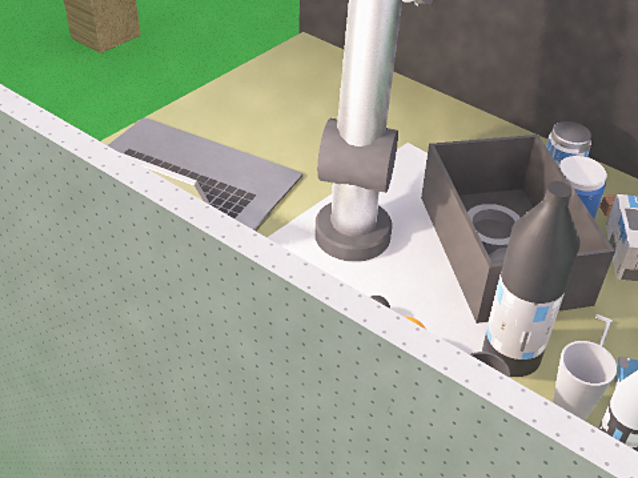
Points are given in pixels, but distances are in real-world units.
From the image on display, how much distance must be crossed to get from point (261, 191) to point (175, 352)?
77.6 cm

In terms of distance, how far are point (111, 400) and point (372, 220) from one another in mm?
588

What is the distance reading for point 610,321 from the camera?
1.17m

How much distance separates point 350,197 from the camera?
1.20 m

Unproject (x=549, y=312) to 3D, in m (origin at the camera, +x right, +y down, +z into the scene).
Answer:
(0.304, 0.097, 1.010)

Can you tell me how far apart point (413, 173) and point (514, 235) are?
489 mm

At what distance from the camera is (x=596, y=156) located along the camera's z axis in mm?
1484

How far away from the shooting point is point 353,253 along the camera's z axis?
4.089 feet

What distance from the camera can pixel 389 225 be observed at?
1.28 metres

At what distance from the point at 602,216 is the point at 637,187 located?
0.13 meters

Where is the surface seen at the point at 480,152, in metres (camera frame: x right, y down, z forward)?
(0.278, -0.150, 1.330)

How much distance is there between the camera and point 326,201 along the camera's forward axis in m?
1.37

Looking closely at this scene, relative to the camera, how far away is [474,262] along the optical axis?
1148 millimetres

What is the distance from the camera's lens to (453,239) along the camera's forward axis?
4.046 feet

